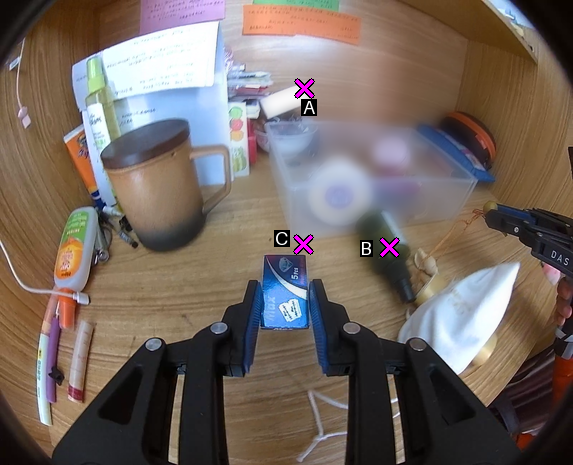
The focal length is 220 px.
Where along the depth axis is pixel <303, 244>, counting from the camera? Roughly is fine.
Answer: 223mm
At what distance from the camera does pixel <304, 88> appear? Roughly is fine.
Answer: 279mm
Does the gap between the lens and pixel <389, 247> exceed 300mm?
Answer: No
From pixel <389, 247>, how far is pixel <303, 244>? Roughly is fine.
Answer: 86mm
